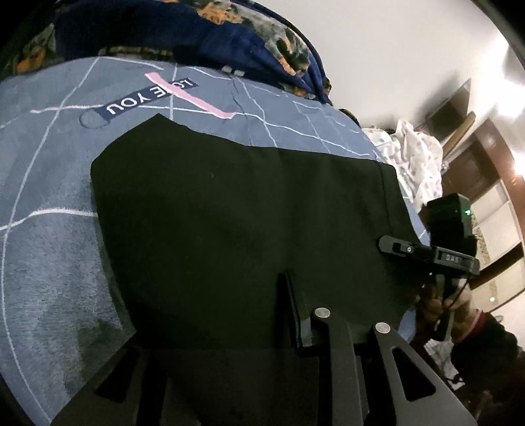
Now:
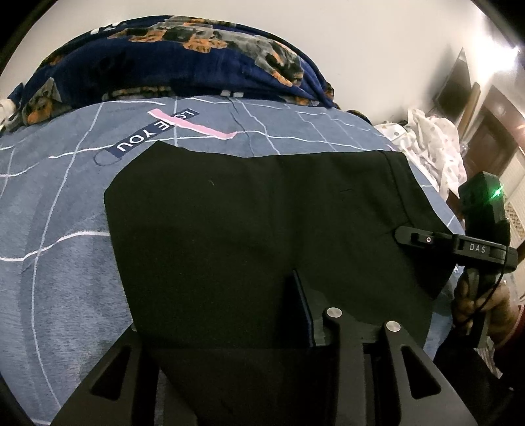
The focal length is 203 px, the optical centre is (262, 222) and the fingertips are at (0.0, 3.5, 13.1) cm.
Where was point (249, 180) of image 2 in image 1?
[251, 167]
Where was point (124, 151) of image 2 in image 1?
[114, 114]
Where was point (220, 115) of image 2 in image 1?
[219, 91]
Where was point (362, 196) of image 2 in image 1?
[354, 203]
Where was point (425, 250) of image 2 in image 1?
[405, 258]
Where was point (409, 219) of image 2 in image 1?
[391, 229]
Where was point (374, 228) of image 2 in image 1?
[360, 235]
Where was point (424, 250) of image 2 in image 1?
[404, 258]
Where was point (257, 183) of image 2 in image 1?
[259, 172]
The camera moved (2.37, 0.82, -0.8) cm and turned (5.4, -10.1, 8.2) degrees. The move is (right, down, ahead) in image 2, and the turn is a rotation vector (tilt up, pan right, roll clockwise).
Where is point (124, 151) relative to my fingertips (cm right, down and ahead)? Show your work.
Same point in image 1: (114, 114)
Lens distortion: too large to triangulate
Depth by eye ~ 16.7 cm
Right of the camera ~ -14.5 cm
Down from the camera ~ -7.4 cm
Offset = (right, down, depth) - fingertips = (-14.5, -7.4, 16.7) - (0.0, 3.5, 13.1) = (-14.5, -10.9, 3.6) cm
Is that point where the fingertips would close? no
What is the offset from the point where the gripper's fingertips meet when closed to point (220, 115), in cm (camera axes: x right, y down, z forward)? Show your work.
Same point in image 1: (219, 91)
Lens distortion: too large to triangulate
Depth by eye ~ 26.7 cm
Right of the camera ~ -6.3 cm
Down from the camera ~ -15.9 cm
Offset = (right, down, depth) - fingertips = (-6.3, -15.9, 26.7) - (0.0, 3.5, 13.1) = (-6.3, -19.4, 13.6) cm
Is that point where the fingertips would close? no
